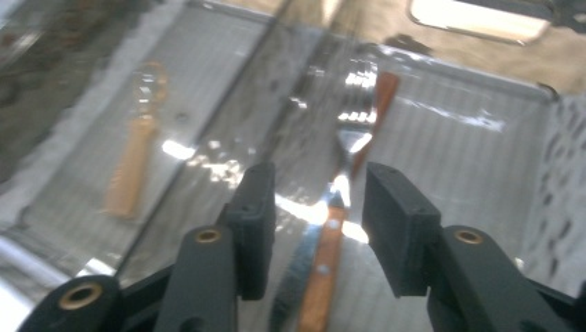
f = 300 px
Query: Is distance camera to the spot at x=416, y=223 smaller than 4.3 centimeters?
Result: no
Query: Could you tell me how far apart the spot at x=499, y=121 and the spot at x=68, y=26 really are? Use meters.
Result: approximately 0.324 meters
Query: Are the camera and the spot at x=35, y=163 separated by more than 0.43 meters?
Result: no
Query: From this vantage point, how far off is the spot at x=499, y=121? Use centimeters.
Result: approximately 21.8 centimeters
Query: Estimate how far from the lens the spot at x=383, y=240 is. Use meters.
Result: approximately 0.084 meters
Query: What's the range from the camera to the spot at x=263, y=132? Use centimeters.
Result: approximately 21.9 centimeters
